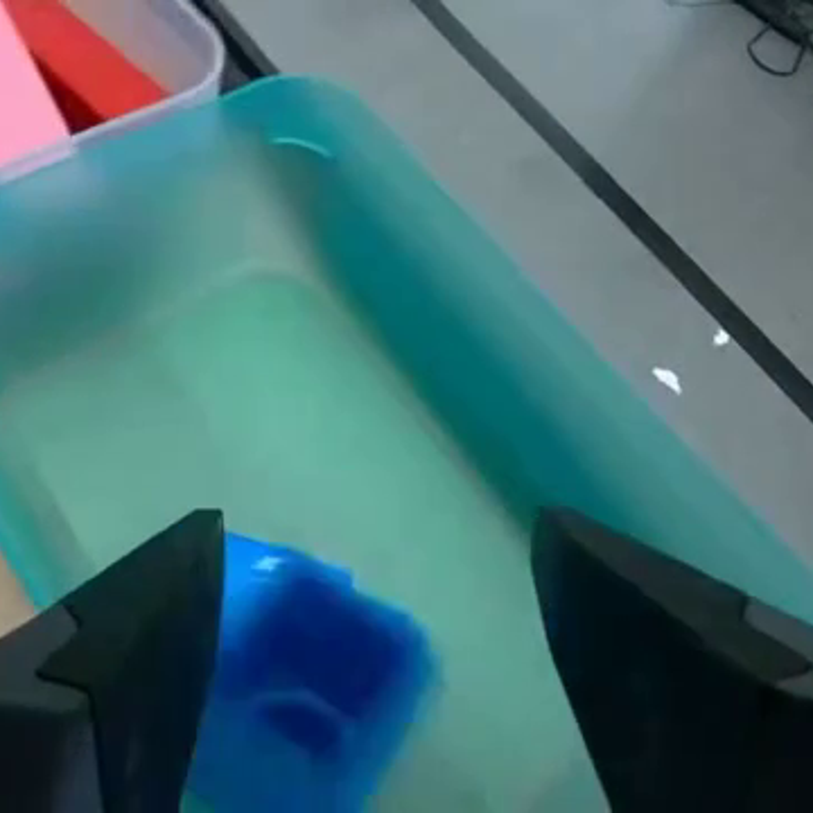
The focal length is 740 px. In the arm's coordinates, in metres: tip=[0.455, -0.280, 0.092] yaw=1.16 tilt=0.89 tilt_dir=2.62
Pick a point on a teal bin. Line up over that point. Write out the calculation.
Teal bin: at (328, 339)
Spot straight below the gripper: (305, 656)
Offset right in the picture ≈ 0.006 m
Offset up in the picture ≈ 0.094 m
Picture right, in the arm's axes = (cos(yaw), sin(yaw)) = (cos(1.16), sin(1.16)) = (0.399, 0.917)
Picture up, in the arm's axes = (-sin(yaw), cos(yaw)) = (-0.917, 0.399)
Move = offset right × picture right + offset up × picture up = 0.006 × (0.399, 0.917) + 0.094 × (-0.917, 0.399) = (-0.084, 0.043) m
Goal = tip + move = (0.455, -0.280) + (-0.084, 0.043) = (0.371, -0.237) m
Distance to move = √((-0.084)² + 0.043²) = 0.094 m
Already lined up (within 0.02 m)? 0.094 ≥ 0.02, so no
